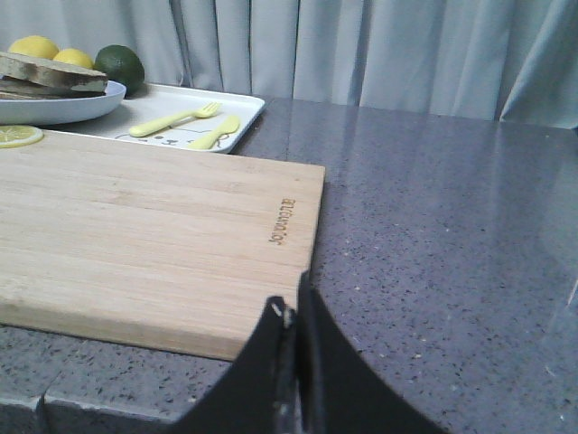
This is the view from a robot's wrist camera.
[request] distance camera the spot at pixel (181, 163)
A rough figure will do.
[reply] The image puts the spot at pixel (181, 163) at a depth of 394 millimeters.
[request] The spot at pixel (86, 298) nearer to the lens than the spot at pixel (50, 15)?
[reply] yes
[request] Is the spot at pixel (385, 354) less than 400 millimeters from the camera?
[reply] yes
[request] Would you say the spot at pixel (487, 378) or the spot at pixel (302, 405) is farther from the camera?
[reply] Seen from the camera, of the spot at pixel (487, 378) and the spot at pixel (302, 405) the further one is the spot at pixel (487, 378).
